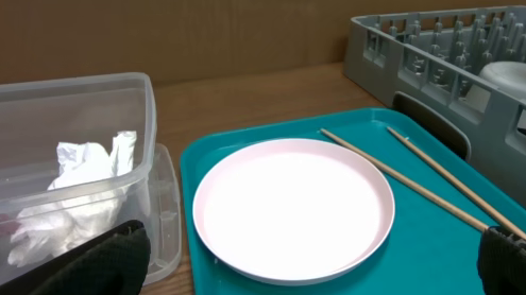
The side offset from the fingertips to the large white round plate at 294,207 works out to 0.020 m to the left.
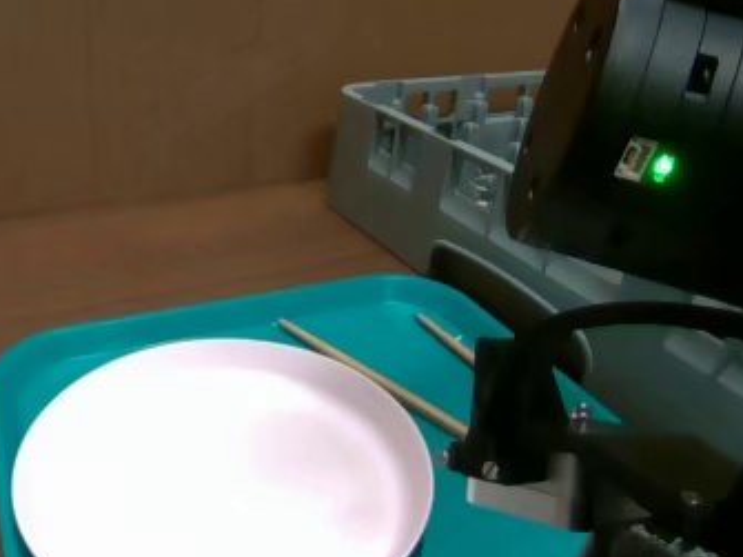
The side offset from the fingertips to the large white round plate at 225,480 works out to 0.020 m to the left.
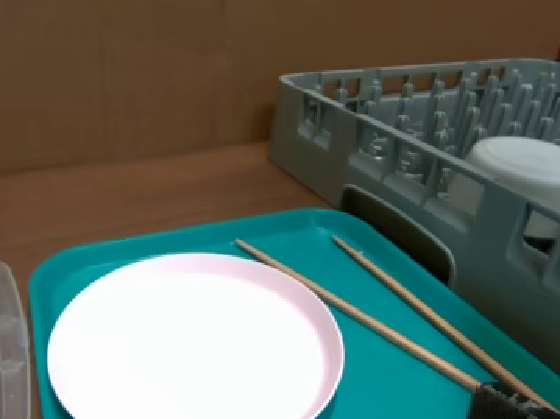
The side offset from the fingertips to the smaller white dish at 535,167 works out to 0.253 m to the right.
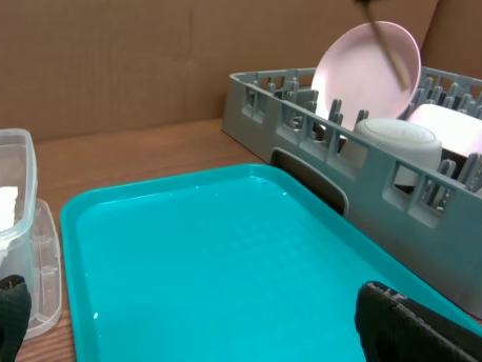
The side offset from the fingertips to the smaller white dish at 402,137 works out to 0.251 m to the right.
